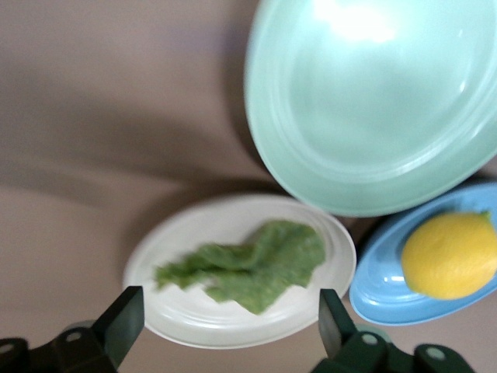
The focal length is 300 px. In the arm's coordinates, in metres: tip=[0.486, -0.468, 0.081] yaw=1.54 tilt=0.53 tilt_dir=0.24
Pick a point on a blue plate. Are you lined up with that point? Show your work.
Blue plate: at (382, 298)
Spot straight below the gripper: (220, 216)
Error right in the picture ≈ 0.171 m
Error up in the picture ≈ -0.148 m
Picture right, in the arm's axes = (cos(yaw), sin(yaw)) = (cos(1.54), sin(1.54)) = (0.031, 1.000)
Picture up, in the arm's axes = (-sin(yaw), cos(yaw)) = (-1.000, 0.031)
Move = error right × picture right + error up × picture up = 0.171 × (0.031, 1.000) + (-0.148) × (-1.000, 0.031) = (0.153, 0.166) m
Target = tip + move = (0.486, -0.468) + (0.153, 0.166) = (0.639, -0.302) m
Length of the move = √(0.153² + 0.166²) = 0.226 m
Lined up (within 0.02 m)? 0.226 ≥ 0.02, so no
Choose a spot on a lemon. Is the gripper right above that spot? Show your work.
Lemon: at (449, 254)
Spot straight below the gripper: (220, 216)
Error right in the picture ≈ 0.184 m
Error up in the picture ≈ -0.043 m
Picture right, in the arm's axes = (cos(yaw), sin(yaw)) = (cos(1.54), sin(1.54)) = (0.031, 1.000)
Picture up, in the arm's axes = (-sin(yaw), cos(yaw)) = (-1.000, 0.031)
Move = error right × picture right + error up × picture up = 0.184 × (0.031, 1.000) + (-0.043) × (-1.000, 0.031) = (0.049, 0.183) m
Target = tip + move = (0.486, -0.468) + (0.049, 0.183) = (0.535, -0.285) m
Length of the move = √(0.049² + 0.183²) = 0.189 m
Lined up (within 0.02 m)? 0.189 ≥ 0.02, so no
